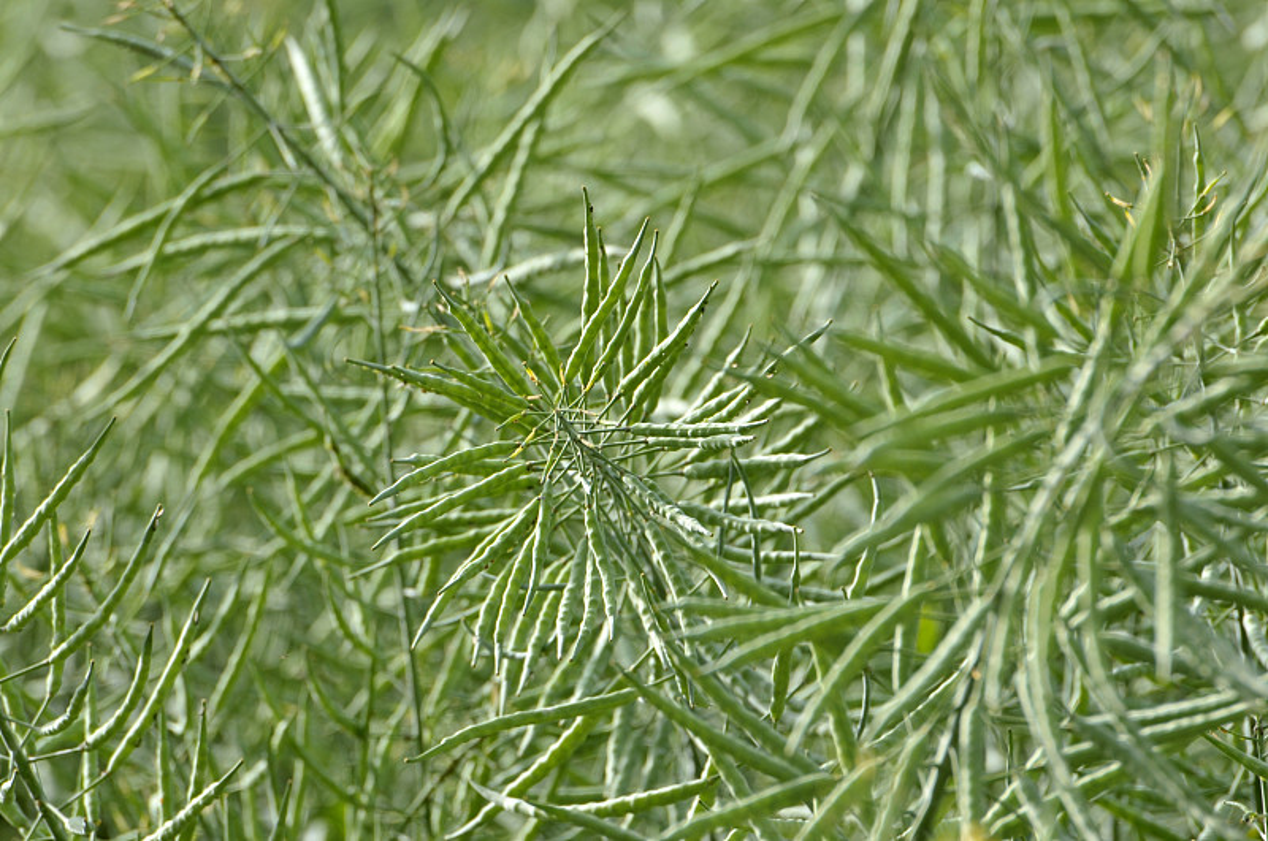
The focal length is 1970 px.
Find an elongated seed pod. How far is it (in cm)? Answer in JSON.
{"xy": [603, 309], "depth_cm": 60.6}
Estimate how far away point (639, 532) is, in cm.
64.8
